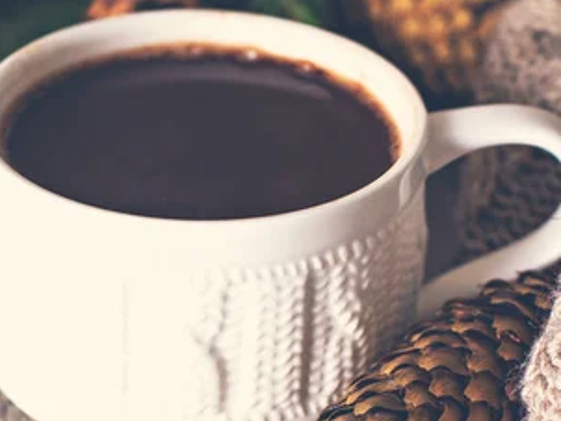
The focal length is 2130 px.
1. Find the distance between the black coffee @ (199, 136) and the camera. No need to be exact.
About 45cm from the camera.
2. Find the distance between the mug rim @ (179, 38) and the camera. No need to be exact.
About 48cm from the camera.
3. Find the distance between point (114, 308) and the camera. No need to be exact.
About 41cm from the camera.
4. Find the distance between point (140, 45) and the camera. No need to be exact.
About 48cm from the camera.
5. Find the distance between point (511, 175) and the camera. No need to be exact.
About 48cm from the camera.
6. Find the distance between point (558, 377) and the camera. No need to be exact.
About 39cm from the camera.
